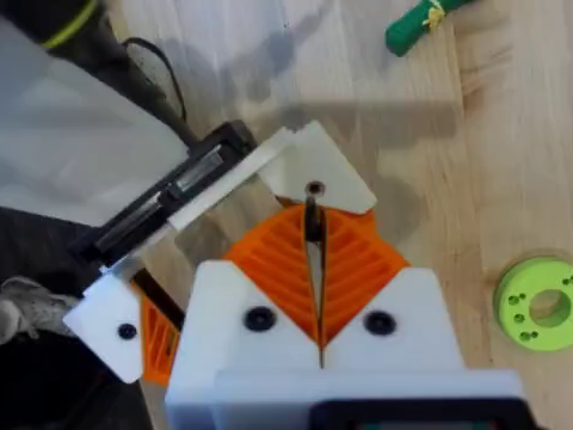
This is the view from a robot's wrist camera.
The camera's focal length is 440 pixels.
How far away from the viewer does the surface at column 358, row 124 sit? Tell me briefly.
38.3 cm or so.

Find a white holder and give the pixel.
column 330, row 161

